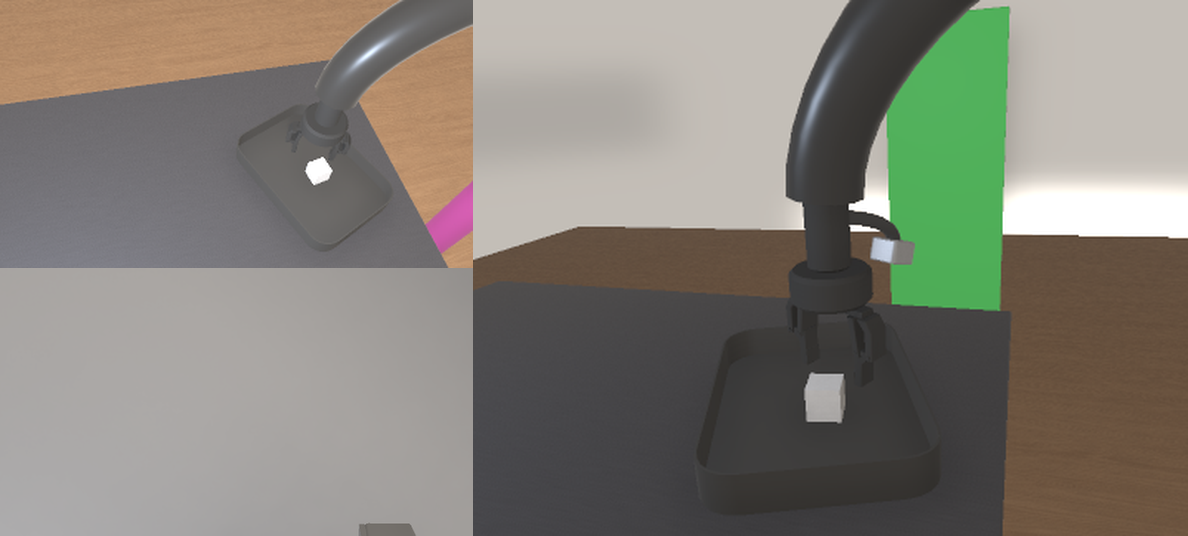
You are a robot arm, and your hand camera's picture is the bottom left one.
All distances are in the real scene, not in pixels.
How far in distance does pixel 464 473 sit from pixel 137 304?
0.07m

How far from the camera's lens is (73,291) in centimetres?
12.9

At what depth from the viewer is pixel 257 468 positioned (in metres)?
0.14

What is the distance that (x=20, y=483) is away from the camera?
0.464 feet

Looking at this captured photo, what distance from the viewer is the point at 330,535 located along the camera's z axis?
0.454ft

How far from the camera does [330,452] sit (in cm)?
13.3

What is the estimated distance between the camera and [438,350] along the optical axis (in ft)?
0.41

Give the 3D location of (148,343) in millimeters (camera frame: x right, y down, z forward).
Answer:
(-16, -11, 130)

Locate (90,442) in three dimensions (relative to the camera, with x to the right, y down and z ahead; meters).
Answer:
(-0.028, 0.008, 0.137)

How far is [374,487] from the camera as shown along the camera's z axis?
13.4cm

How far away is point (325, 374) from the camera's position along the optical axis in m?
0.13

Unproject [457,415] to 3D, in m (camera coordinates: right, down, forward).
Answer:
(0.041, 0.003, 0.128)

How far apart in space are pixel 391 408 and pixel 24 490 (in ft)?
0.24

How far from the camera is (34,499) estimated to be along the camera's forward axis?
142 millimetres
